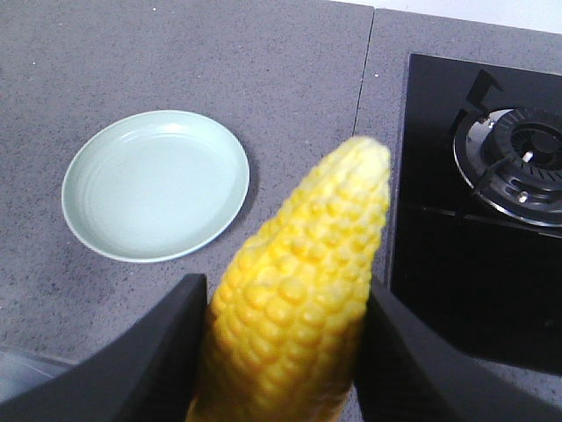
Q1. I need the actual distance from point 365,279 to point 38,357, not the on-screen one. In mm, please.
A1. 390 mm.

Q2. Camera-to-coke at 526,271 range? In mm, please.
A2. I can't see the coke here.

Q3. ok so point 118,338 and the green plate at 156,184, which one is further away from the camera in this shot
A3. The green plate at 156,184.

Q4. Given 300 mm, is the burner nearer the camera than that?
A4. No.

